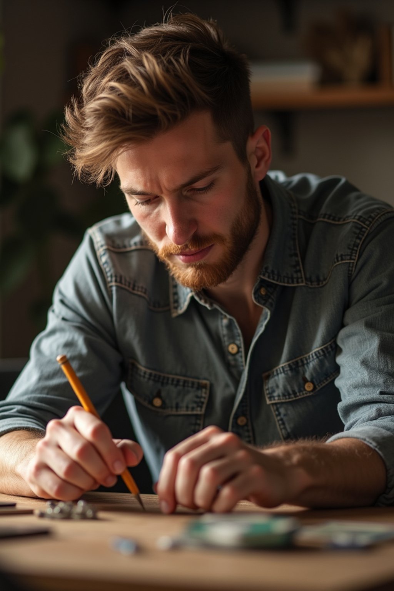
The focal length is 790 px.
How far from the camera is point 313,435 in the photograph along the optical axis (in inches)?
59.4

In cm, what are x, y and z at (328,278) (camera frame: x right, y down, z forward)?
(25, -3, 146)

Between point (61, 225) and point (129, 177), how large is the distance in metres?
1.73

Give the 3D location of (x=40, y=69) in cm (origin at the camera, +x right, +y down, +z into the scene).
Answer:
(-67, -96, 335)

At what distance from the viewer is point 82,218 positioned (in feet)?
10.1

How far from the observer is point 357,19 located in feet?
11.1

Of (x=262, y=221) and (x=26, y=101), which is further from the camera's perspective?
(x=26, y=101)

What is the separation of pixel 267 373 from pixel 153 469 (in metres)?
0.34

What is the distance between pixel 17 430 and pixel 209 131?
0.59 metres

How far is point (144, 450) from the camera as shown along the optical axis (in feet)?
5.43

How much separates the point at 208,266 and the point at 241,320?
8.3 inches

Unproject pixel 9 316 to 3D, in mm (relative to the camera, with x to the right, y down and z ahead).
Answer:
(-753, 84, 3158)

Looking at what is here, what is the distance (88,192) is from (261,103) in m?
0.93

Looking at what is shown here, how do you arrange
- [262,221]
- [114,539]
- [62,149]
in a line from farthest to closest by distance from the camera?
[62,149] → [262,221] → [114,539]

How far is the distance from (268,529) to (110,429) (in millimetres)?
1039

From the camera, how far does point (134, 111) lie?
1.24 m

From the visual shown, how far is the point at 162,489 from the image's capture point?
91 centimetres

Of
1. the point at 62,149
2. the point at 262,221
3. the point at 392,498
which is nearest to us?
the point at 392,498

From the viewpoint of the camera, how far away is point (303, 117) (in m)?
3.53

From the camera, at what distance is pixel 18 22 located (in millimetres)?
3201

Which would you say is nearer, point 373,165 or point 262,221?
point 262,221

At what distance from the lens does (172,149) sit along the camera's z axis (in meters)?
1.26

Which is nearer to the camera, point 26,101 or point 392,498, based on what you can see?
point 392,498
